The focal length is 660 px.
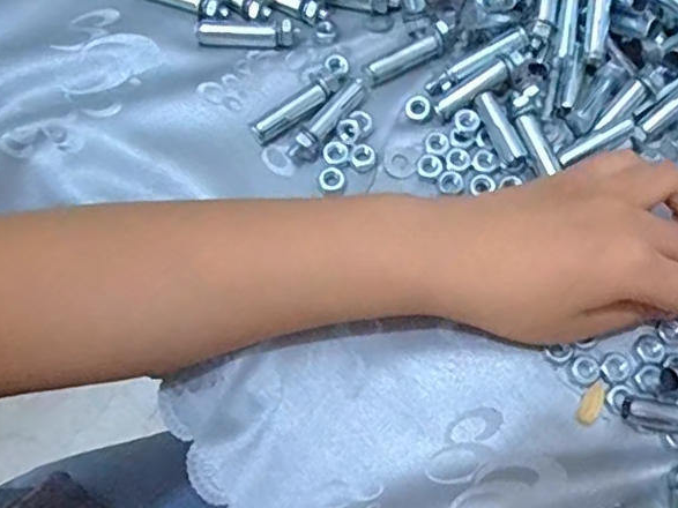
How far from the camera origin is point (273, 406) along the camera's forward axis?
0.289m

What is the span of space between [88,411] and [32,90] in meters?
0.793

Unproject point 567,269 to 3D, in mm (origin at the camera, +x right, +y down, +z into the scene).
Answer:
(89, 6, 253)

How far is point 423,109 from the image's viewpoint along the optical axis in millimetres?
339

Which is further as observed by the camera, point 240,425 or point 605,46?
point 605,46

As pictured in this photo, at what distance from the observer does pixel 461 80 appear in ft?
1.109

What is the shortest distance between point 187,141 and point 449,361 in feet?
0.544

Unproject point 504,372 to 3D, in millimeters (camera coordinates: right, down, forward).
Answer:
(75, 54, 297)

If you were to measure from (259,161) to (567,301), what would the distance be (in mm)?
163

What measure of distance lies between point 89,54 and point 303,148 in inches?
4.88

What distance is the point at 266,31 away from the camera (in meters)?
0.350

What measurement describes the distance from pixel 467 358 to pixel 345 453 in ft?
0.227

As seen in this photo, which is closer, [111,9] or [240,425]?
[240,425]

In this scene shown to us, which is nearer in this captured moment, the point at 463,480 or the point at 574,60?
the point at 463,480

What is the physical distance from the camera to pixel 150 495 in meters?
0.488

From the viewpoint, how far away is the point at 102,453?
1.794ft

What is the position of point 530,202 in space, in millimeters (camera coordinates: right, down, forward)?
(81, -22, 275)

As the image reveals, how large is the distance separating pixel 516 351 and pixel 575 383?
0.097 feet

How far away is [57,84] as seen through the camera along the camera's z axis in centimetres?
33.8

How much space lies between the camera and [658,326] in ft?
0.995

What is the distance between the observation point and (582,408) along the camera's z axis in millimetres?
289
